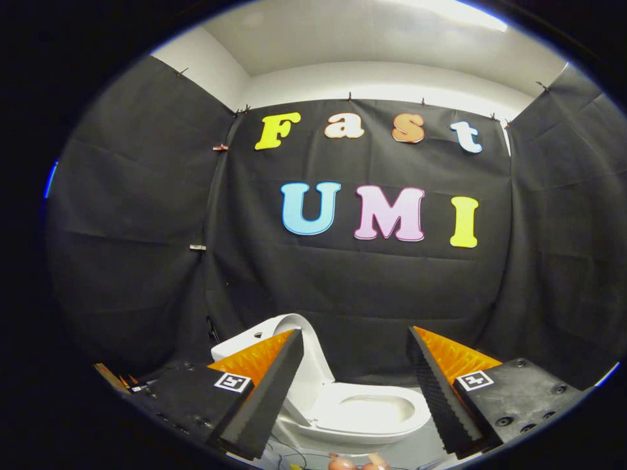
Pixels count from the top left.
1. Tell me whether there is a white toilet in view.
Yes, a white toilet is in view.
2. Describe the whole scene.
A fisheye view shows a space enclosed by black cloth, with colourful letters on the back wall. A white toilet stands below them, and two dark gripper fingers with orange parts reach in from the left and right.
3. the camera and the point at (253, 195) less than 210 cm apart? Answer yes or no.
Yes.
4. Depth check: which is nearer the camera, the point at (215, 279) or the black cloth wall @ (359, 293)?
The nearer one is the black cloth wall @ (359, 293).
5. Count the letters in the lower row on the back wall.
There are three letters in the lower row.
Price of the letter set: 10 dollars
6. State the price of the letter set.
The letter set costs 10 dollars.
